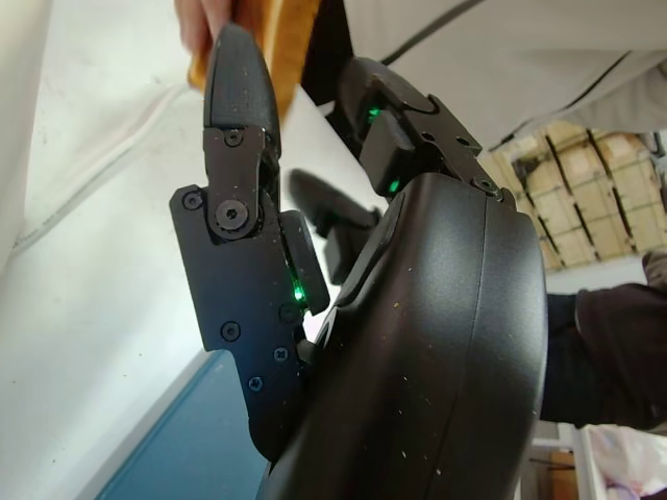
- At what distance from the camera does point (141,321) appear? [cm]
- 19.3 cm
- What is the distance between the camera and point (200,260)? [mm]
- 71 mm
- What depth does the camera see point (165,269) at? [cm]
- 21.3 cm
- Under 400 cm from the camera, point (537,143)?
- Yes
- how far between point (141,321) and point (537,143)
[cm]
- 297.1 cm
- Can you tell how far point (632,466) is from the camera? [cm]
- 107.1 cm
